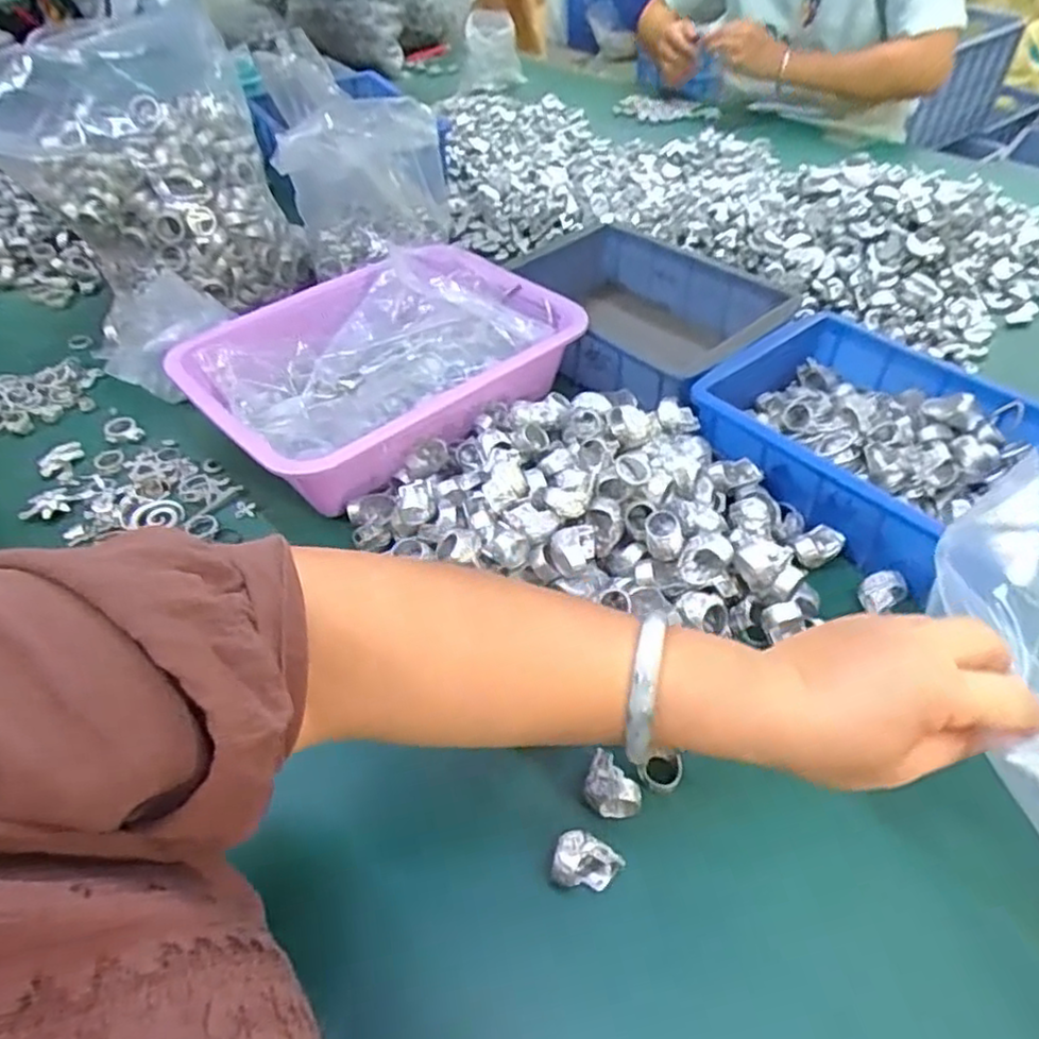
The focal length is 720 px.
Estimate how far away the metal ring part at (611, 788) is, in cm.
39.0
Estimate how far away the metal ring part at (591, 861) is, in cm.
36.9
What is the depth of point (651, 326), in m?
0.655
